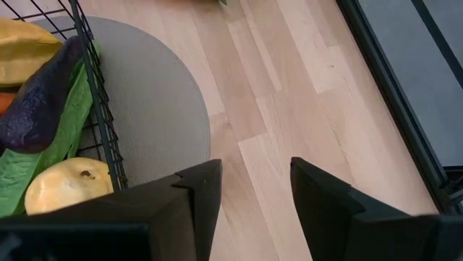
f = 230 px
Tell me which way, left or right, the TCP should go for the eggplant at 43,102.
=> left
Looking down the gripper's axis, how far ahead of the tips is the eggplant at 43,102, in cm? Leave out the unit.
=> 10.2
